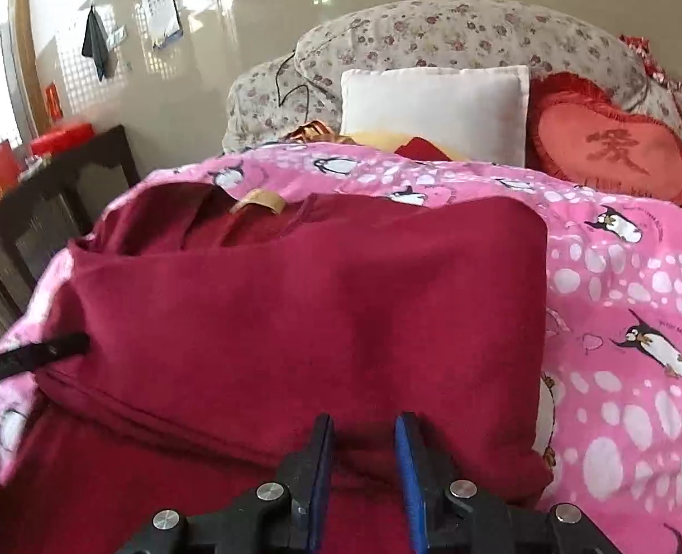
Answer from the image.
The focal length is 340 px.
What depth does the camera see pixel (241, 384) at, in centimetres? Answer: ~14.8 centimetres.
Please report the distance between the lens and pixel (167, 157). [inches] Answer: ~58.0 inches.
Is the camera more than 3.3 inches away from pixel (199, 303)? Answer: Yep.
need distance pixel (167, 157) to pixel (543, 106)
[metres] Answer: ~1.562 metres.
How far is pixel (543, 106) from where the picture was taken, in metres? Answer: ~0.575 metres.
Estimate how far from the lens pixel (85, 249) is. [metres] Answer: ~0.262 metres.
